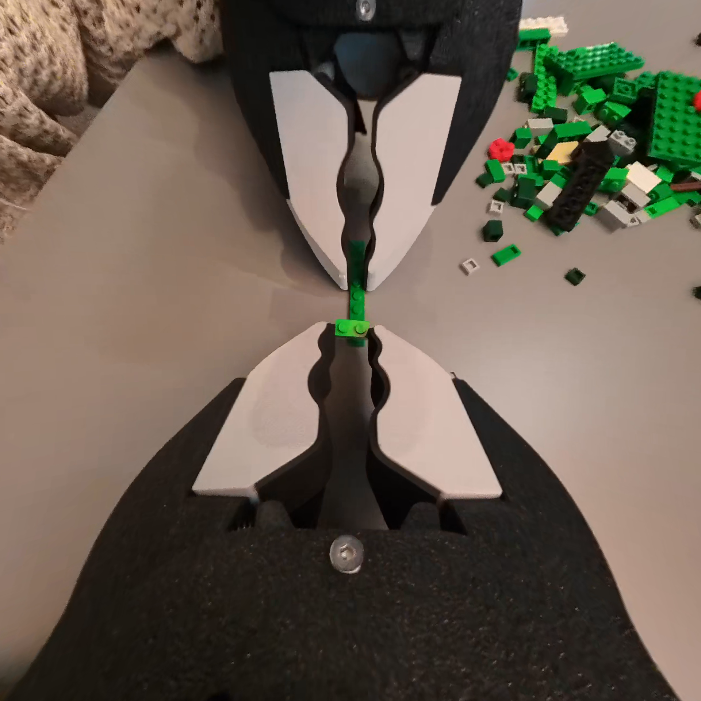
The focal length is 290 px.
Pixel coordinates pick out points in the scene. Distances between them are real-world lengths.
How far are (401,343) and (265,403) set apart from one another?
5.4 cm

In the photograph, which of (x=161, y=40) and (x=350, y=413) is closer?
(x=350, y=413)

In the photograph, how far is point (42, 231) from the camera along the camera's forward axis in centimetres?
17.3

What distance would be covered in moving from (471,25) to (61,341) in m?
0.222

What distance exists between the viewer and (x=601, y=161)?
0.181 m

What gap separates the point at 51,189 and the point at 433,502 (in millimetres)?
268

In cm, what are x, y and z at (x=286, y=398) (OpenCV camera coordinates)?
(-1.9, 1.4, 8.6)

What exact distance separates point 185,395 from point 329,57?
0.158 meters

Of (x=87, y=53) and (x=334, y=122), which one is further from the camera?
(x=87, y=53)

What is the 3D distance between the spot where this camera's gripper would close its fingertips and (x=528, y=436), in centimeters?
10.6

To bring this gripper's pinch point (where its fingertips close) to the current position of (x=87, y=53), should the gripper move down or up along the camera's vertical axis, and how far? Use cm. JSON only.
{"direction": "up", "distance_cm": 20.4}

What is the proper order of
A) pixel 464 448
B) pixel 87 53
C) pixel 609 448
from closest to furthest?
1. pixel 464 448
2. pixel 609 448
3. pixel 87 53

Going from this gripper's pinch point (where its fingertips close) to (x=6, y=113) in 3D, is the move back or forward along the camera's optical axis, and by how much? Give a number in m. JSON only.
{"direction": "forward", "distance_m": 0.020}

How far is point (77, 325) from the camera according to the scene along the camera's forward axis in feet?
0.524

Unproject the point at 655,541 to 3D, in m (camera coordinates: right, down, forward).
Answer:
(0.146, 0.091, 0.140)

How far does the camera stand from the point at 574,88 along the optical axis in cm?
20.9

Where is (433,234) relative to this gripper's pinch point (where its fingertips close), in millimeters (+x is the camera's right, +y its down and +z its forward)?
(51, -62, 37)

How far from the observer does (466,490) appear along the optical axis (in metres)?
0.063

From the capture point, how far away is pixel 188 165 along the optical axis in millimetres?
189

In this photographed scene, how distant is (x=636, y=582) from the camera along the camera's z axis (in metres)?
0.136

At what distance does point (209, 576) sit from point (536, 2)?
408 millimetres

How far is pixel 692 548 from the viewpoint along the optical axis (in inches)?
5.51

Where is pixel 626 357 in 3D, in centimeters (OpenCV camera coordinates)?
(15.3, 0.4, 16.3)

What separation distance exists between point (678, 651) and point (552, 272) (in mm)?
187

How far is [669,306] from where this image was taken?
17.2 centimetres

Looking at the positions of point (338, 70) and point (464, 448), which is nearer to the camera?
point (464, 448)

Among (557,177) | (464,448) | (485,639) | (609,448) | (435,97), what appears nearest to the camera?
(485,639)
